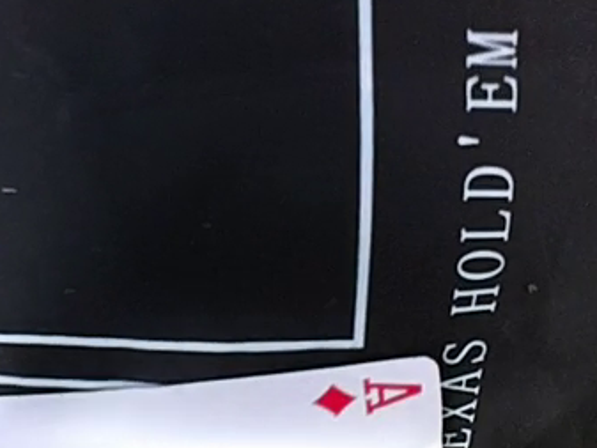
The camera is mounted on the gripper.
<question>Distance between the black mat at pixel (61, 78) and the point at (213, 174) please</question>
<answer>The distance is about 2.4 cm.</answer>
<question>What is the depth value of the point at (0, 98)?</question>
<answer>Depth: 7.3 cm.</answer>
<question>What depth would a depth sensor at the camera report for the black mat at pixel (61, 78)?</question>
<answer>It's roughly 7.3 cm from the lens.</answer>
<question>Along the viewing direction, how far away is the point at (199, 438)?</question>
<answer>Approximately 9.3 cm.</answer>
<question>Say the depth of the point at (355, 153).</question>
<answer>About 7.7 cm from the camera.</answer>
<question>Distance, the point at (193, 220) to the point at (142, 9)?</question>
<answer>Estimated: 2.9 cm.</answer>
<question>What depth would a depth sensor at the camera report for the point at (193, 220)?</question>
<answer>It's 8.0 cm away.</answer>
